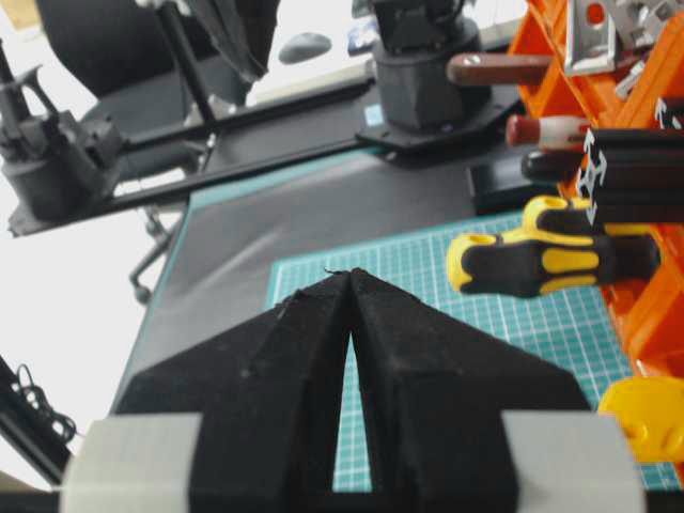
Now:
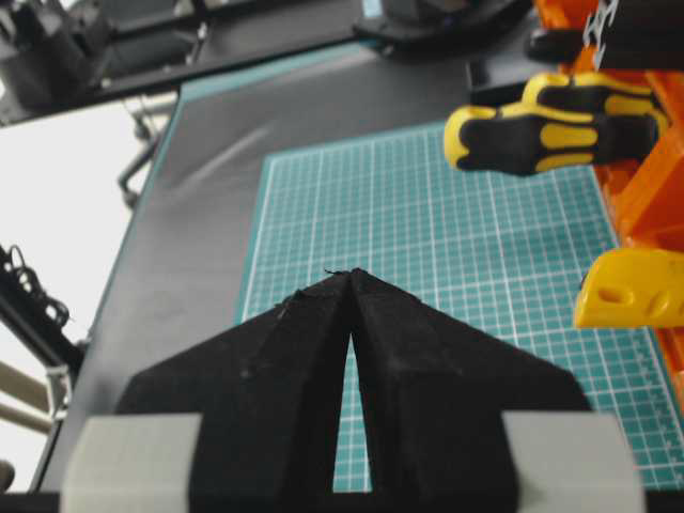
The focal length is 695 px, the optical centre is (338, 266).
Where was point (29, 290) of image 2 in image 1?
[37, 407]
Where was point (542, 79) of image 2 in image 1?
[541, 202]
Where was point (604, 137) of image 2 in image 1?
[605, 259]
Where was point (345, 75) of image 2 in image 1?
[350, 181]
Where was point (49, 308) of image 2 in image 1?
[56, 424]
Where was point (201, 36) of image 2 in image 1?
[210, 146]
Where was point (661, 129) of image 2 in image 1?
[662, 251]
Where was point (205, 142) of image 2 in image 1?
[214, 250]
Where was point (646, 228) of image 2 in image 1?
[654, 350]
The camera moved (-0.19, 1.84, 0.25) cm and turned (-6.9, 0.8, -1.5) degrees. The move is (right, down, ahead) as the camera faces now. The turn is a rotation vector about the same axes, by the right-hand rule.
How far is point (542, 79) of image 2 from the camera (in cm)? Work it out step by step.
Match in image 1: (541, 202)
Lens distortion: small
Without the rotation = (541, 202) rotated by (6.9, -0.8, 1.5) degrees = (537, 122)
Parallax in y = 122 − 79 = 43 px
Pixels from centre = 122 − 266 = -144 px
Depth = (focal length × move down − pixels from centre × move ahead) ÷ parallax = (695 × 1.84 − (-144) × 0.25) ÷ 43 = (1278.8 − (-36)) ÷ 43 = 1314.8 ÷ 43 = 30.6 cm
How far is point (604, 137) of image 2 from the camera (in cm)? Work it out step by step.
Match in image 1: (605, 259)
Lens distortion: small
Without the rotation = (605, 259) rotated by (6.9, -0.8, 1.5) degrees = (597, 182)
Parallax in y = 182 − 137 = 45 px
Pixels from centre = 182 − 266 = -84 px
Depth = (focal length × move down − pixels from centre × move ahead) ÷ parallax = (695 × 1.84 − (-84) × 0.25) ÷ 45 = (1278.8 − (-21)) ÷ 45 = 1299.8 ÷ 45 = 28.9 cm
